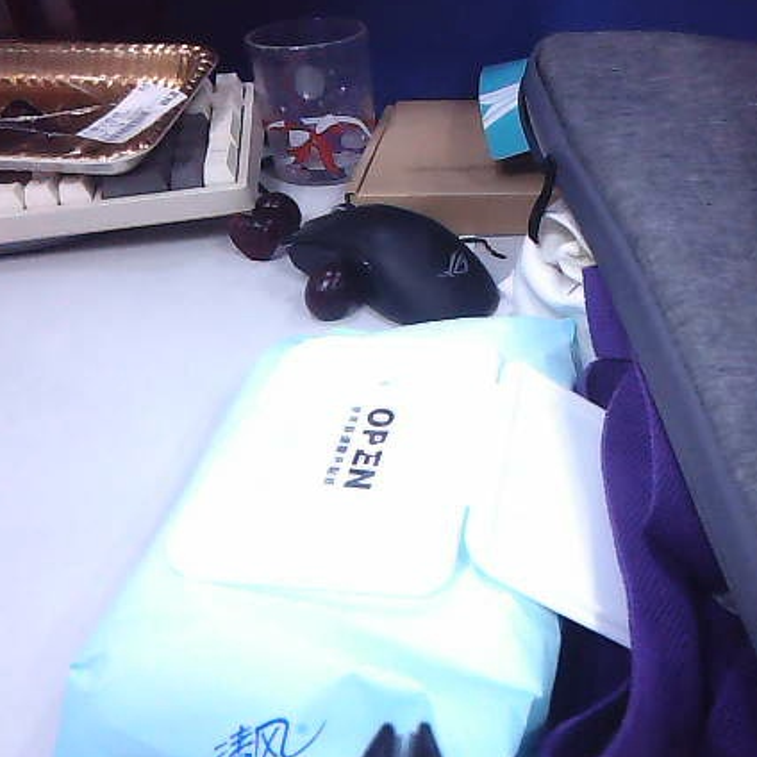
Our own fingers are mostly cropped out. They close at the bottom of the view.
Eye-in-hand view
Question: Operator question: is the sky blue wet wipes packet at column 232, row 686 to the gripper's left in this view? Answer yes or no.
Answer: Yes

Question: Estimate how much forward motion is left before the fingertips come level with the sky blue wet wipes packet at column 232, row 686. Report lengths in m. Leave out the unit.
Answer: 0.062

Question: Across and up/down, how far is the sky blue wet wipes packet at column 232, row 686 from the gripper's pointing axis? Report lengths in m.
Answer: left 0.048, down 0.066

